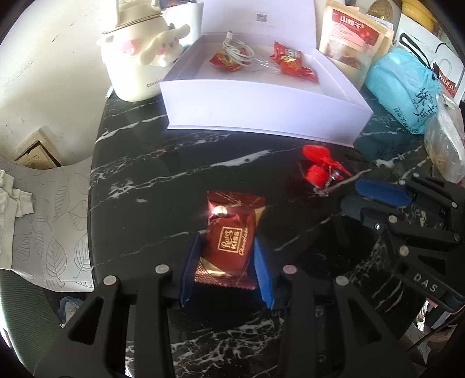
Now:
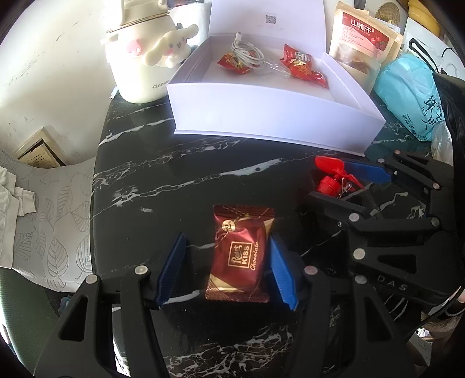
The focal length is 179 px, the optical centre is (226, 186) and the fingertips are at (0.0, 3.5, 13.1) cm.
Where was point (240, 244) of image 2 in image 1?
[230, 229]
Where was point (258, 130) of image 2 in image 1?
[248, 123]
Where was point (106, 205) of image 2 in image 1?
[103, 198]
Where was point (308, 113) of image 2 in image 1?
[294, 106]
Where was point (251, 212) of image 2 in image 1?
[243, 199]
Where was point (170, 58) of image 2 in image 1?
[163, 58]
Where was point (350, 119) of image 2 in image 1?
[339, 112]
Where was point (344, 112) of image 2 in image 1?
[333, 105]
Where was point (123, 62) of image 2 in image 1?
[118, 61]
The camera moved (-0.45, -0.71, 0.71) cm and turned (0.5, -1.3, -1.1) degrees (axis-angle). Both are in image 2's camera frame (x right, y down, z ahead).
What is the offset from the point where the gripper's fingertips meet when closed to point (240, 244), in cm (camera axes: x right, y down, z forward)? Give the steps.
Match in image 1: (230, 229)
Lens distortion: too large to triangulate
Depth ≈ 10.9 cm
Right of the camera = (x - centre x) * depth / focal length = (240 - 226) * 10.9 / 179 = 0.9 cm
Down from the camera = (y - centre y) * depth / focal length = (244 - 186) * 10.9 / 179 = 3.5 cm
From the fingertips = (right, down, depth) - fingertips = (0.9, 3.5, 10.9) - (0.0, 3.5, 13.1) = (0.9, 0.0, -2.2) cm
Between the fingers? yes
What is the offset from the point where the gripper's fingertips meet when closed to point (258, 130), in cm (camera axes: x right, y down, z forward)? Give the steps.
Match in image 1: (248, 123)
Lens distortion: small
Without the rotation = (248, 123) rotated by (-0.5, 1.3, 1.1) degrees = (253, 125)
Shift in x = 253 - 258 = -5 px, too small to triangulate
Depth ≈ 16.4 cm
Right of the camera ≈ 3.1 cm
Down from the camera ≈ -5.4 cm
From the fingertips = (right, down, depth) - fingertips = (3.1, -5.4, 16.4) - (0.0, 3.5, 13.1) = (3.1, -8.9, 3.3) cm
Between the fingers? no
